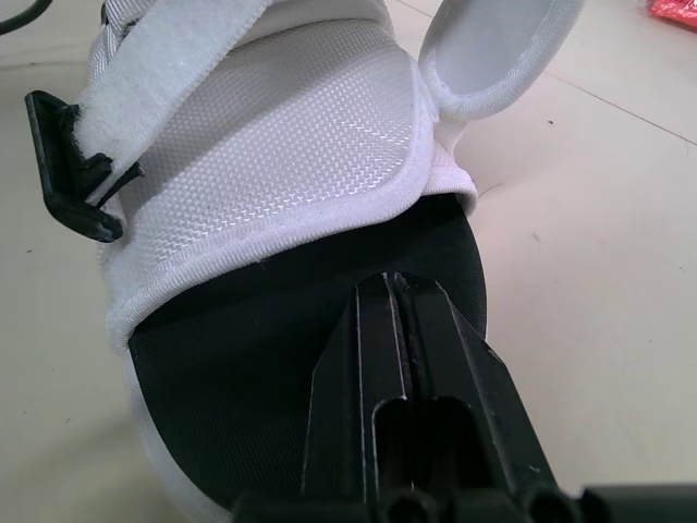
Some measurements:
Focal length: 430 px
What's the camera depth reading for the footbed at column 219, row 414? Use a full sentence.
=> The distance between the camera and the footbed at column 219, row 414 comes out to 8.8cm.
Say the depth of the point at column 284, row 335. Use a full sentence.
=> The camera depth at the point at column 284, row 335 is 9.7cm.
